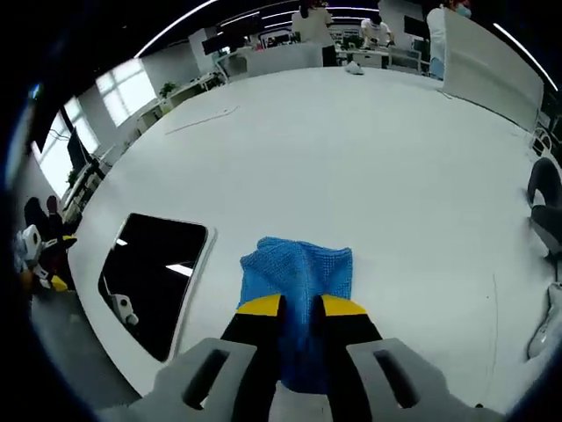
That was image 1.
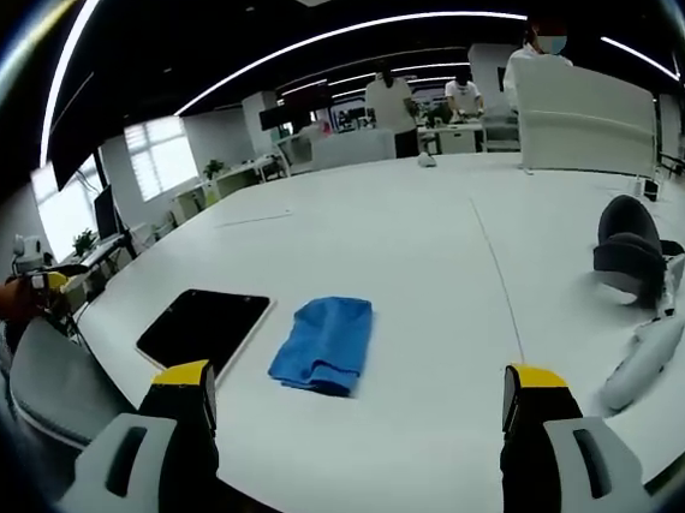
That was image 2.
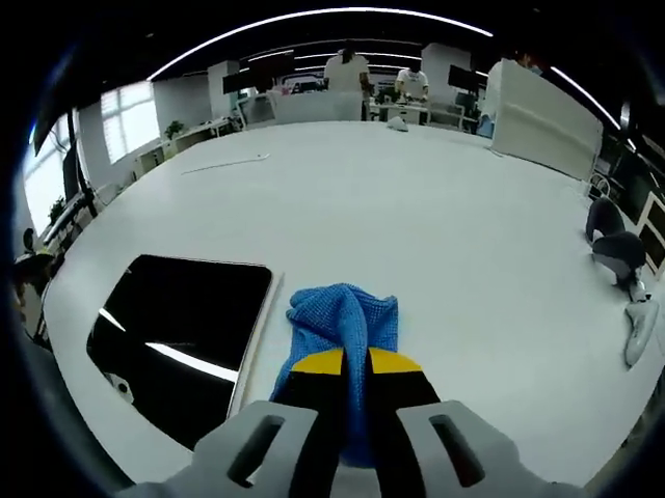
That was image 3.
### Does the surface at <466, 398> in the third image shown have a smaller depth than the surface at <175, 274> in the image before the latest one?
Yep

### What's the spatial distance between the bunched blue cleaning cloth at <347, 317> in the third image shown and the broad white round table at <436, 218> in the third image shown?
7.3 in

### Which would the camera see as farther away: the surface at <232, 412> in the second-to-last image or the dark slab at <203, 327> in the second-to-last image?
The dark slab at <203, 327> in the second-to-last image

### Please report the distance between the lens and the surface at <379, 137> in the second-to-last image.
45.6 in

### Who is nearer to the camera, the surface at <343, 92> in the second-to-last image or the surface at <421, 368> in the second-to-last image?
The surface at <421, 368> in the second-to-last image

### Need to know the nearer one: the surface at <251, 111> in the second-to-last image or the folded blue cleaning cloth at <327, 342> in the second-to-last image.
The folded blue cleaning cloth at <327, 342> in the second-to-last image

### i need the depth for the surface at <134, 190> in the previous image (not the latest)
146.0 in

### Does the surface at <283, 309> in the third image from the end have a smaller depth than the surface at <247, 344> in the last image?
Yep

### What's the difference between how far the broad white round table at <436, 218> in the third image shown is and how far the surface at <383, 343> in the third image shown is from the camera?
4.8 in

